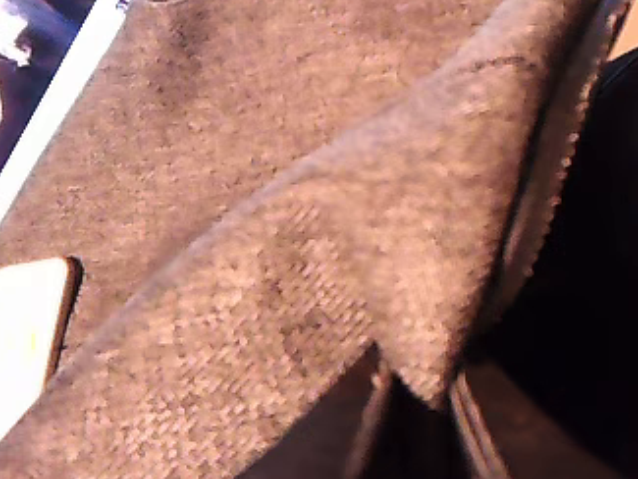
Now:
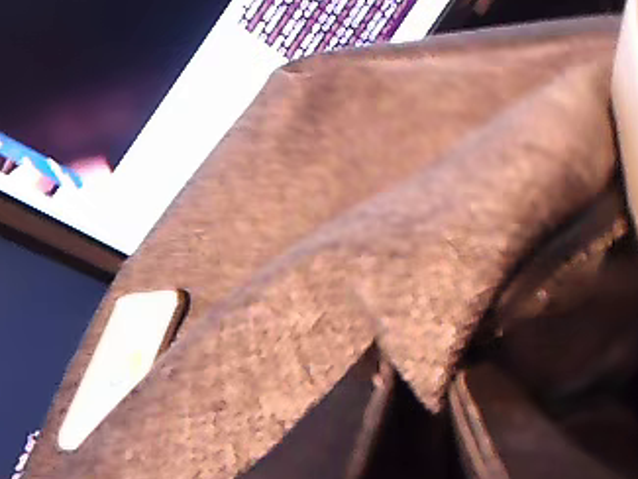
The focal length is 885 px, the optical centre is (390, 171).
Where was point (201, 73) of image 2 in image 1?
[82, 65]
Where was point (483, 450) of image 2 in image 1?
on the gripper
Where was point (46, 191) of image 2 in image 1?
out of view
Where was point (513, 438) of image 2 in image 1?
on the gripper
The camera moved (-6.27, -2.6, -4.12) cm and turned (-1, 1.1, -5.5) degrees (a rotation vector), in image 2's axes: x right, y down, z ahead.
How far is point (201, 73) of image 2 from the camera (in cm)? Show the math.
Match in image 1: (82, 65)
Lens distortion: small
Without the rotation = (82, 65) rotated by (1, -1.1, 5.5) degrees = (75, 18)
Disparity in x = 75 - 201 = -126 px
Pixels from centre = 75 - 390 = -315 px
Depth = (focal length * move right - pixels from centre * move ahead) / disparity = (885 * (-6.27) - (-315) * (-4.12)) / (-126) = (-5548.95 - 1297.8) / (-126) = -6846.75 / (-126) = 54.3 cm
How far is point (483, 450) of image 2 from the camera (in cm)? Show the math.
Match in image 1: it moves with the camera, so can't triangulate
Depth by eye ~ 9.7 cm
